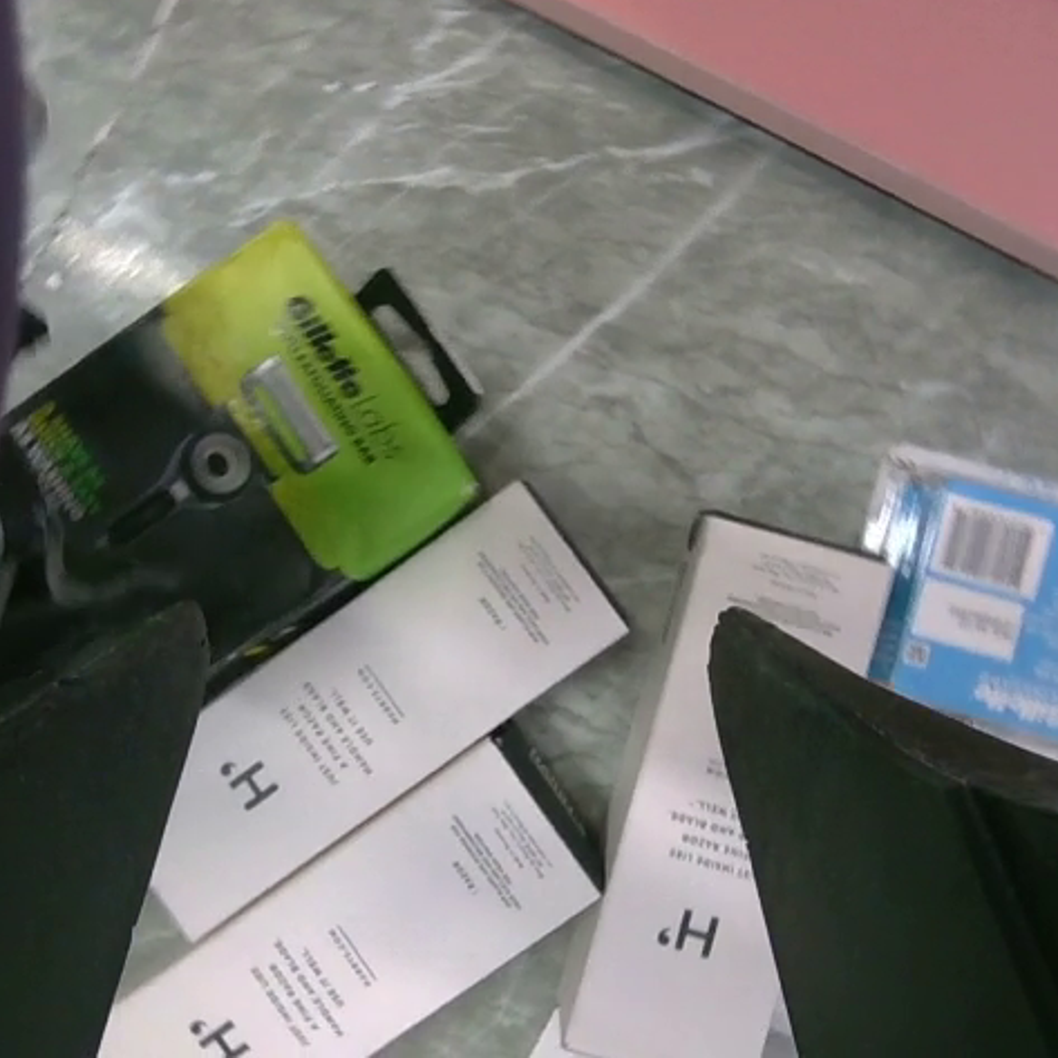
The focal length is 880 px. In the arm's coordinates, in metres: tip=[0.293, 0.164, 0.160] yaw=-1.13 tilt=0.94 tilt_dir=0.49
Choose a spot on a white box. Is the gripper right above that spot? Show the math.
White box: at (493, 611)
Where the gripper would land: (494, 603)
Gap right in the picture ≈ 0.000 m
Gap up in the picture ≈ -0.002 m
Picture right, in the arm's axes = (cos(yaw), sin(yaw)) = (cos(-1.13), sin(-1.13)) = (0.427, -0.904)
Picture up, in the arm's axes = (-sin(yaw), cos(yaw)) = (0.904, 0.427)
Move = gap right × picture right + gap up × picture up = 0.000 × (0.427, -0.904) + (-0.002) × (0.904, 0.427) = (-0.002, -0.001) m
Goal = tip + move = (0.293, 0.164) + (-0.002, -0.001) = (0.291, 0.163) m
Distance to move = √((-0.002)² + (-0.001)²) = 0.002 m
Lined up (within 0.02 m)? 0.002 < 0.02, so yes
